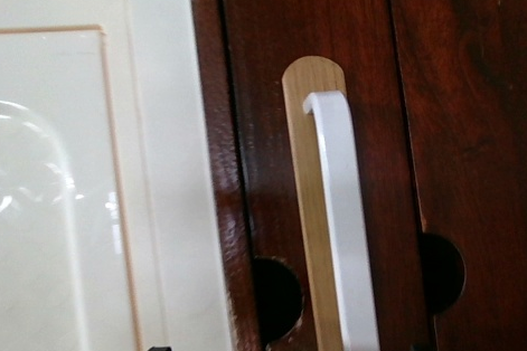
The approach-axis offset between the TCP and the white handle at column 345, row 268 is 0.013 meters.
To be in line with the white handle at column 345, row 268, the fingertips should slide 0.022 meters to the right.
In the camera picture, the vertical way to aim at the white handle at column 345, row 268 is up.
